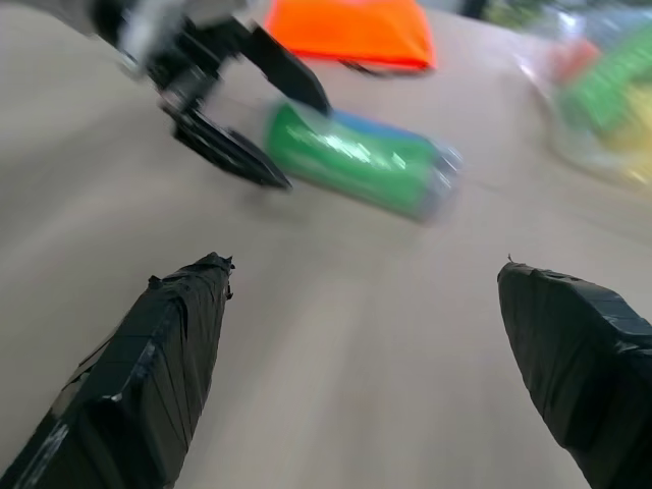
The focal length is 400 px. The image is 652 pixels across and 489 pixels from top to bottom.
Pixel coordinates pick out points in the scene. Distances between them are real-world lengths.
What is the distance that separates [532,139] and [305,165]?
0.755 ft

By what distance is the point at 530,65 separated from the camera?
0.46m

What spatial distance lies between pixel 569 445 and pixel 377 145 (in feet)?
0.75

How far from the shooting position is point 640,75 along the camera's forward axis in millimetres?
300

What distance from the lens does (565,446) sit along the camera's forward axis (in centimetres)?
7.4

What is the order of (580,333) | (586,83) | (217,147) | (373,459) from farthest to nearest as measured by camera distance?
(586,83)
(217,147)
(373,459)
(580,333)

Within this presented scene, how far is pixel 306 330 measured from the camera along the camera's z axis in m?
0.21

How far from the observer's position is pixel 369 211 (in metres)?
0.28

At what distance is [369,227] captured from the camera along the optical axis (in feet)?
0.88

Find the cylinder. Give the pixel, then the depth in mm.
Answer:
(356, 158), 276 mm

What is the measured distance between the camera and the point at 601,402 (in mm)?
64

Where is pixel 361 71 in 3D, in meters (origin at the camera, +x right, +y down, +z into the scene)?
(0.044, -0.187, 0.434)

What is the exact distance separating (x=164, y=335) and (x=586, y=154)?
1.286 feet

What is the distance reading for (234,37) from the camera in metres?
0.24

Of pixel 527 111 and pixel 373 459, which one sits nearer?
pixel 373 459

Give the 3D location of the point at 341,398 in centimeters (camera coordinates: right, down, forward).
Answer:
(1.0, 7.3, 19.0)

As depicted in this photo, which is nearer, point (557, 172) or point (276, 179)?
point (276, 179)

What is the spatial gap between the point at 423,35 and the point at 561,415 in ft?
1.61
